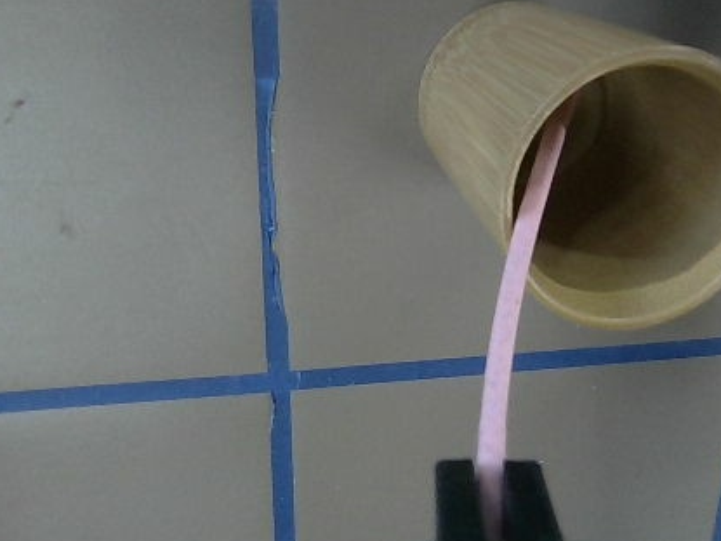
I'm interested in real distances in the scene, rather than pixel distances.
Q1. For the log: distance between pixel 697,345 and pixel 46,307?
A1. 11.8 inches

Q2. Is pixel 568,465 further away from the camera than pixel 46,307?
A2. yes

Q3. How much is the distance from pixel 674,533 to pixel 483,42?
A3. 12.0 inches

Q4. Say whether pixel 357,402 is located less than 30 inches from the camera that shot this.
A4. yes

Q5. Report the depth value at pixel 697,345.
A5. 15.4 inches

